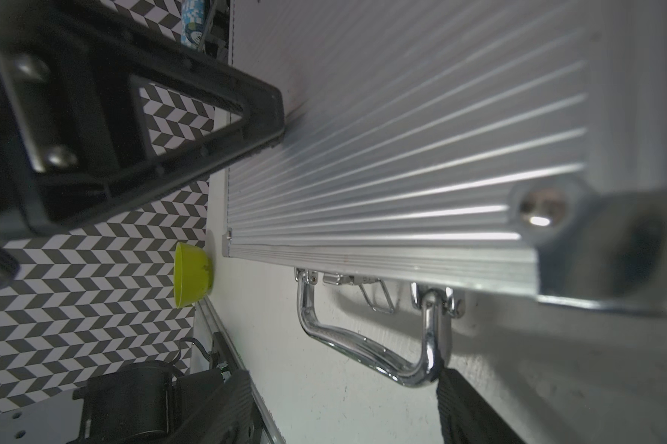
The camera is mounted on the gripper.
1. Say the depth of the yellow bowl near (191,272). Roughly is fine. Don't use digits.
forty-three centimetres
2. How far across, left or right, is the yellow bowl near (191,272) from the jaws? Roughly is fine. Don't use digits.
left by twenty-two centimetres
